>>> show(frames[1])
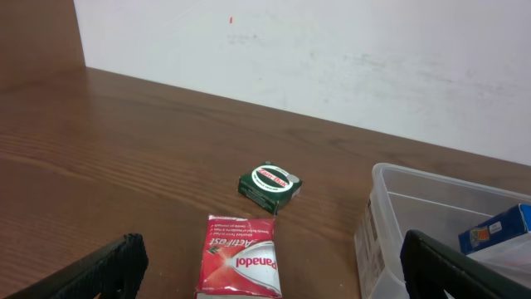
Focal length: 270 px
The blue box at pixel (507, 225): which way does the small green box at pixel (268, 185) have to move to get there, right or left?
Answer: Right
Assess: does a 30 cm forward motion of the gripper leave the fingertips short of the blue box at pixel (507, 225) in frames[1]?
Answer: Nope
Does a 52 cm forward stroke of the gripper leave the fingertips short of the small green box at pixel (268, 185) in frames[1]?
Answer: Nope
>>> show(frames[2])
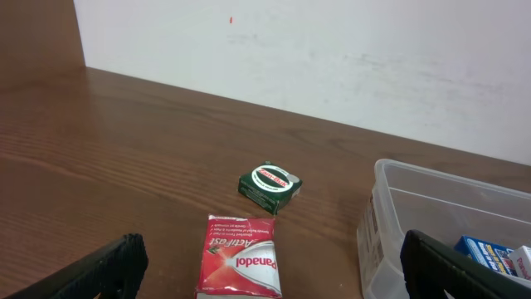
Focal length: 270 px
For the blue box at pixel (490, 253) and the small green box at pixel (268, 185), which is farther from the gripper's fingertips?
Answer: The blue box
